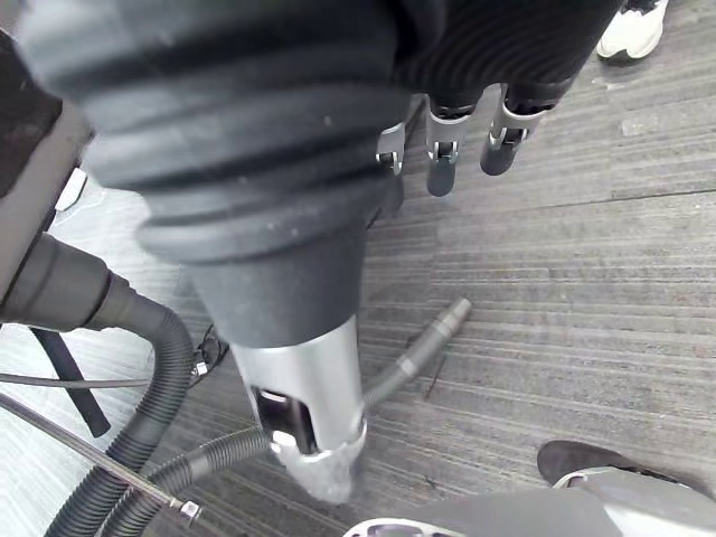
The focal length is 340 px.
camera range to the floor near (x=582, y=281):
55 centimeters
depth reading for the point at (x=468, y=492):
52 centimeters
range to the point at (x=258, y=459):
71 centimeters
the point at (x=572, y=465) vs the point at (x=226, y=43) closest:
the point at (x=226, y=43)
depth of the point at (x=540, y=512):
18 centimeters
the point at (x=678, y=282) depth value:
49 centimeters
